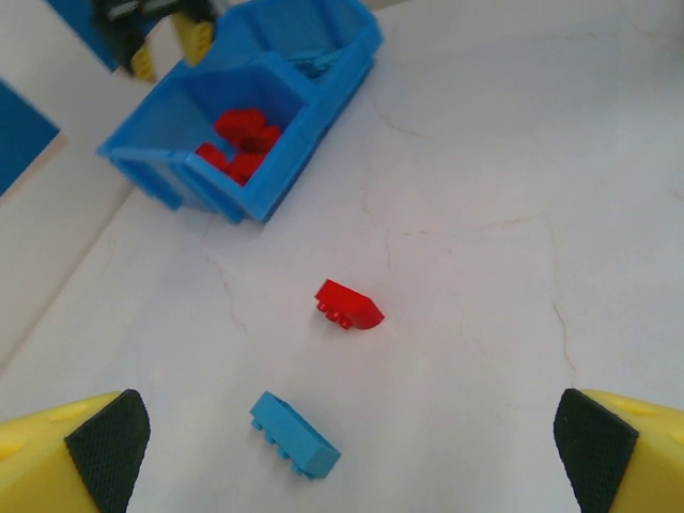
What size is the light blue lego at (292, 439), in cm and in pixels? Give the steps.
True span ≈ 6.8 cm
Edge pixels: (255, 404), (327, 472)
Span in the image = √((327 − 255)² + (472 − 404)²) = 99 px
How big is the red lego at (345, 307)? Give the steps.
True span ≈ 5.4 cm
Edge pixels: (317, 294), (379, 323)
Span in the image = √((379 − 317)² + (323 − 294)²) = 68 px
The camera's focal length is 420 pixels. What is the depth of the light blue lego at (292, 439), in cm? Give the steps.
Distance from the camera = focal length × true span / span in the image = 420 × 6.8 / 99 = 28.8 cm
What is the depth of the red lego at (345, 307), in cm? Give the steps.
Distance from the camera = focal length × true span / span in the image = 420 × 5.4 / 68 = 33.4 cm
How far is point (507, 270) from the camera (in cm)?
31.4
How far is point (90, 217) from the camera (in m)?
0.619
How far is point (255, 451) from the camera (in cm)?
31.7
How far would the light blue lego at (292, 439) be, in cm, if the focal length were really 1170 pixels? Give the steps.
Distance from the camera = focal length × true span / span in the image = 1170 × 6.8 / 99 = 80.4 cm
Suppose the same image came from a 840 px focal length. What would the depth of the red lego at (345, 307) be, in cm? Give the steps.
Distance from the camera = focal length × true span / span in the image = 840 × 5.4 / 68 = 66.7 cm
